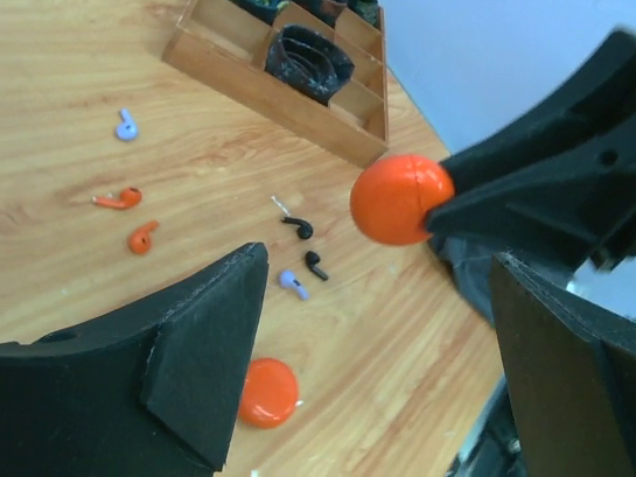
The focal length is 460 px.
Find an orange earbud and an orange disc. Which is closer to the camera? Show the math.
Orange earbud: at (140, 240), depth: about 33.4 cm
Orange disc: at (395, 194), depth: about 19.9 cm
Depths: 19.9 < 33.4
Answer: orange disc
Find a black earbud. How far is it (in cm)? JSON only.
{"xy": [312, 258], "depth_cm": 43.5}
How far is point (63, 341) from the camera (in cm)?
7.2
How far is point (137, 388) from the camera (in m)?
0.08
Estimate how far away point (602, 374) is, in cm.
6.6
